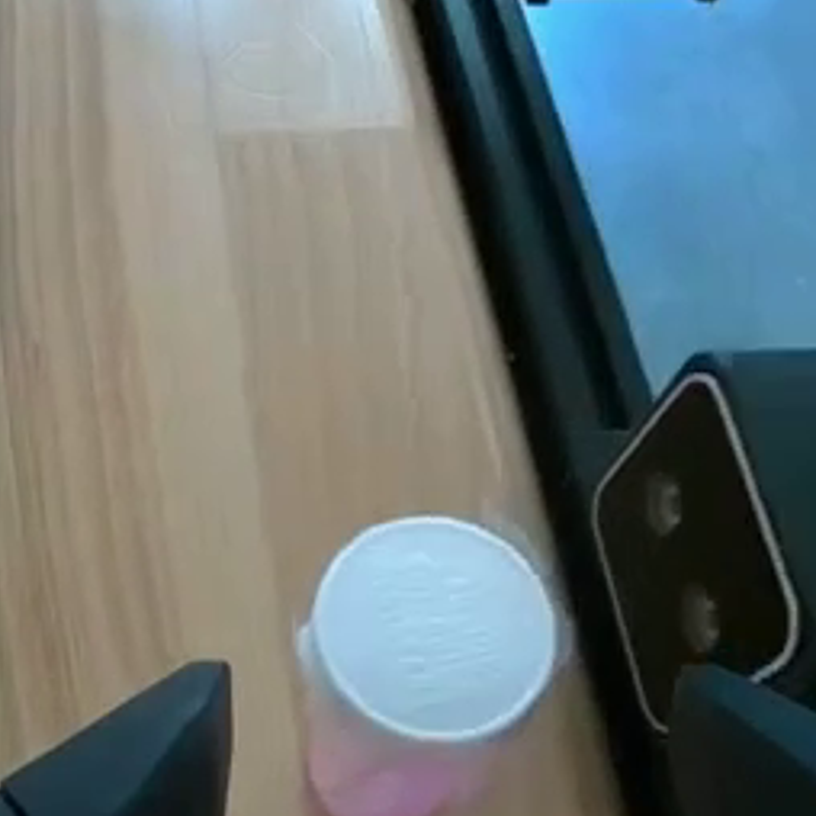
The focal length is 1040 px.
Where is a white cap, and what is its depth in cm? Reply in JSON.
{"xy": [435, 631], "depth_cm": 11.4}
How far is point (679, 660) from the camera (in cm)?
15.3
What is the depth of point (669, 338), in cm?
124.2
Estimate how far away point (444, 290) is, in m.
0.218
